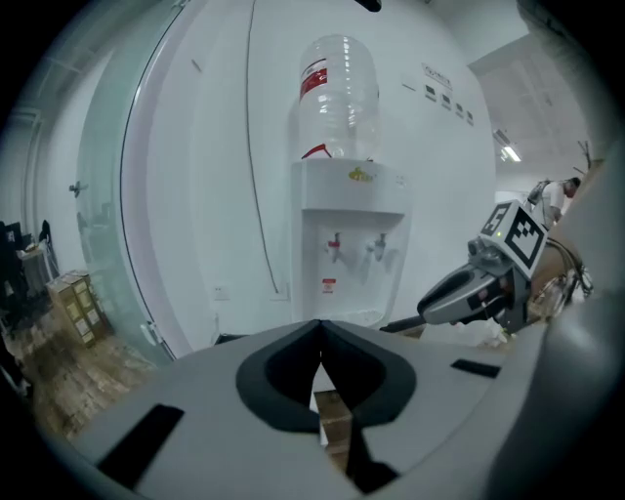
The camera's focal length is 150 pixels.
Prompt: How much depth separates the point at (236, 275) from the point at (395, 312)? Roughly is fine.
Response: 21 centimetres

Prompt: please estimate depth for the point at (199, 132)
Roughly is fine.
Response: 40 centimetres

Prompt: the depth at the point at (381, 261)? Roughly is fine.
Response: 38 centimetres

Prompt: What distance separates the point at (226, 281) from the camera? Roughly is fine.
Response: 60 centimetres

